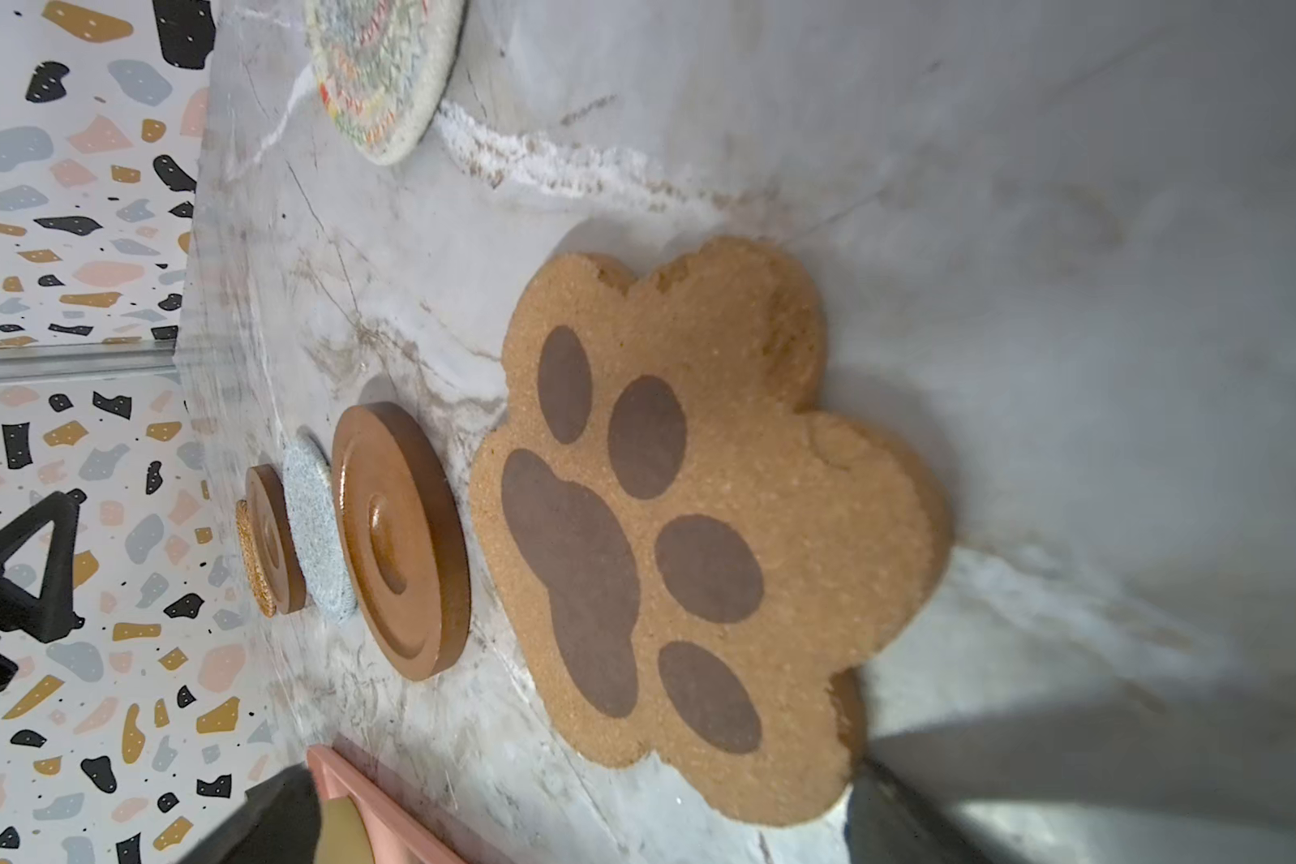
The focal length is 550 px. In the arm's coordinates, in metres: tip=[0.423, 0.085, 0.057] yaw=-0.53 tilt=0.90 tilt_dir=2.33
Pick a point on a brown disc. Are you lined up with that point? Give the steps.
Brown disc: pixel (402, 539)
Spot straight below the gripper: (694, 715)
Error right in the picture: about -0.141 m
Error up in the picture: about -0.001 m
Picture right, in the arm's axes = (cos(yaw), sin(yaw)) = (cos(-0.53), sin(-0.53)) = (0.863, -0.506)
Picture up, in the arm's axes = (-sin(yaw), cos(yaw)) = (0.506, 0.863)
Move = error right * picture right + error up * picture up = -0.141 * (0.863, -0.506) + (-0.001) * (0.506, 0.863) = (-0.122, 0.070) m
Goal = tip + move = (0.423, 0.085) + (-0.122, 0.070) = (0.301, 0.155) m
Distance to move = sqrt((-0.122)^2 + 0.070^2) = 0.141 m
Lined up (within 0.02 m)? 0.141 >= 0.02, so no
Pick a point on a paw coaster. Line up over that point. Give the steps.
Paw coaster: pixel (716, 535)
Spot straight below the gripper: (694, 715)
Error right in the picture: about 0.004 m
Error up in the picture: about 0.038 m
Picture right, in the arm's axes = (cos(yaw), sin(yaw)) = (cos(-0.53), sin(-0.53)) = (0.863, -0.506)
Picture up, in the arm's axes = (-sin(yaw), cos(yaw)) = (0.506, 0.863)
Move = error right * picture right + error up * picture up = 0.004 * (0.863, -0.506) + 0.038 * (0.506, 0.863) = (0.023, 0.031) m
Goal = tip + move = (0.423, 0.085) + (0.023, 0.031) = (0.446, 0.116) m
Distance to move = sqrt(0.023^2 + 0.031^2) = 0.039 m
Lined up already (within 0.02 m)? 0.039 >= 0.02, so no
